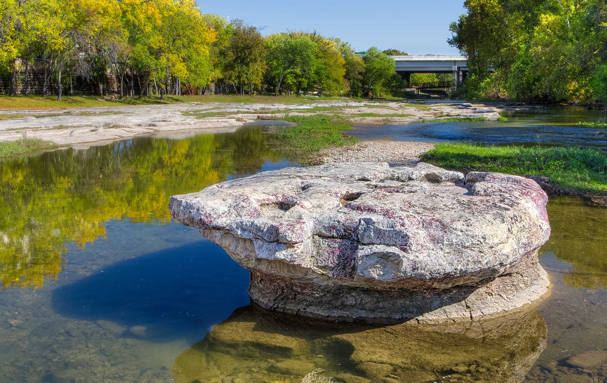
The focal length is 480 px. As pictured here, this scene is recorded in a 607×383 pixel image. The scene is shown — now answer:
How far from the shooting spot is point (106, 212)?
366 inches

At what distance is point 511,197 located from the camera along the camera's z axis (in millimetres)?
5438

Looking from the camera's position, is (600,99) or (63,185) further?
(600,99)

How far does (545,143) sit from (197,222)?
18906 mm

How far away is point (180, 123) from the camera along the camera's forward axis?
2817cm

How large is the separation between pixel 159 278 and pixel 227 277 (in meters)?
0.90

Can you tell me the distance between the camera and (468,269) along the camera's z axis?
4613mm

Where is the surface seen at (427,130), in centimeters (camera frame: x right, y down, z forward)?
(696, -341, 2675)

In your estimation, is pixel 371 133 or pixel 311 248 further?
pixel 371 133

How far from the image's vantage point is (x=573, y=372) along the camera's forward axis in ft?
14.1

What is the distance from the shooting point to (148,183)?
39.7 ft

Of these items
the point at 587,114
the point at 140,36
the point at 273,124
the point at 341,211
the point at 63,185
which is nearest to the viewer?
the point at 341,211

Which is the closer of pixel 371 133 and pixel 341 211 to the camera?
pixel 341 211

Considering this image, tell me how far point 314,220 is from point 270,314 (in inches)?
54.5

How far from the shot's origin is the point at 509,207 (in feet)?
16.9

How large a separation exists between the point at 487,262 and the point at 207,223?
2.87 m

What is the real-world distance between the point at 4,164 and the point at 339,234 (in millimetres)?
13766

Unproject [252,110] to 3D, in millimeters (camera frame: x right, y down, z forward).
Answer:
(-4369, -6927, 40625)

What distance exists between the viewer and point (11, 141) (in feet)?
59.2

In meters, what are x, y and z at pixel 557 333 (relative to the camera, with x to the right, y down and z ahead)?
(2.69, 1.50, 5.04)

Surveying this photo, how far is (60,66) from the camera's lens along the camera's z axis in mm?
38125

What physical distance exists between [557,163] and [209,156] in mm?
10972

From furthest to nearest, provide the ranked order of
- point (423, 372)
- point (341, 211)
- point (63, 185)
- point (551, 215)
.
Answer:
point (63, 185) > point (551, 215) > point (341, 211) > point (423, 372)
